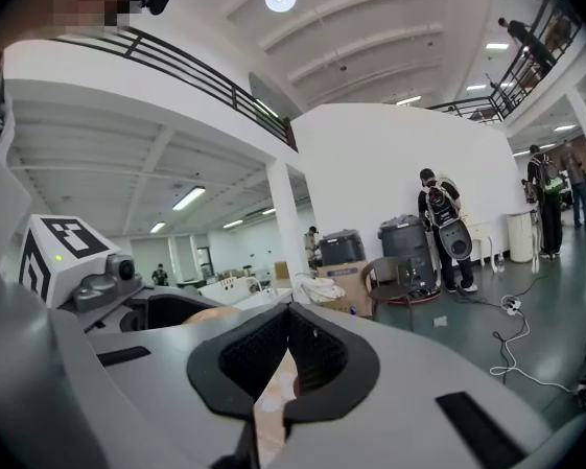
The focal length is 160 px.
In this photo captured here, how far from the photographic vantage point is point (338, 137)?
7.871 feet

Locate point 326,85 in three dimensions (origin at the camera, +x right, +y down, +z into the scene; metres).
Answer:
(1.171, -4.920, 3.952)

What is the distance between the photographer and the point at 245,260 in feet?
18.876

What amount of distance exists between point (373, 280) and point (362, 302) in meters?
0.422

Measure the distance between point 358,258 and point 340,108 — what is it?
8.558 ft

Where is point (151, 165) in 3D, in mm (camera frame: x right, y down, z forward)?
(-1659, -803, 1367)

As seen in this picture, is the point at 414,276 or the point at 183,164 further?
the point at 183,164

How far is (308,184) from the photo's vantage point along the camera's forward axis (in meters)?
2.737

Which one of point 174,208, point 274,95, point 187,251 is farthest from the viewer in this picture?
point 187,251

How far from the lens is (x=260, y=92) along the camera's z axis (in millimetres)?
3517

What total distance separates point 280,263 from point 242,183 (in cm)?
350.4

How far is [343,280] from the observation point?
5.755 ft

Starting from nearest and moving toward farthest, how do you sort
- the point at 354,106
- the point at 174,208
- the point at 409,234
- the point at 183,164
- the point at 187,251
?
the point at 409,234
the point at 183,164
the point at 354,106
the point at 174,208
the point at 187,251

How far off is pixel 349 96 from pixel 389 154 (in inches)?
178.02

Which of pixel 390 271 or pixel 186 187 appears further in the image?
pixel 186 187

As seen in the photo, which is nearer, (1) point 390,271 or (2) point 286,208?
(1) point 390,271

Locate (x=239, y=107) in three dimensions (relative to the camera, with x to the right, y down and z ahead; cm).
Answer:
(-72.4, -176.5, 173.8)

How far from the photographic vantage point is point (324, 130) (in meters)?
2.497

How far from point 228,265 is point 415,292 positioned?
5519mm

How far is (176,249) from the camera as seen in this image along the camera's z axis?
14.813 ft

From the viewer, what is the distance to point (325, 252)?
200.7 cm

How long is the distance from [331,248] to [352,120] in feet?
7.236

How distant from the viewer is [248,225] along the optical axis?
5.851 m
